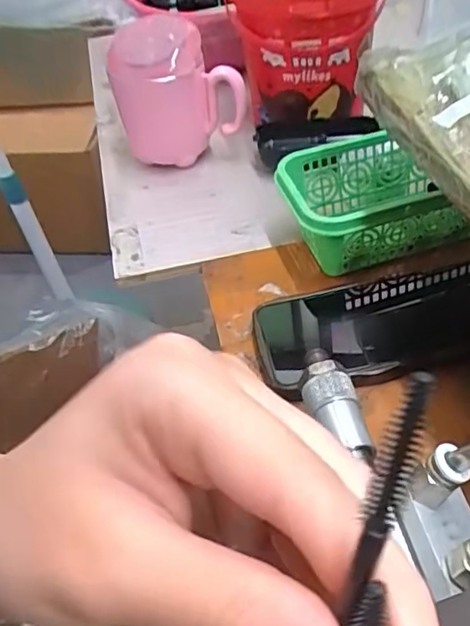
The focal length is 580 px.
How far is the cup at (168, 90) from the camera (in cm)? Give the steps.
Edge pixels: (176, 13), (176, 167)
Real size ≈ 13.2 cm
Apparent size = 167 − 13 = 154 px
Distance from the camera = focal length × real size / apparent size = 580 × 13.2 / 154 = 49.7 cm
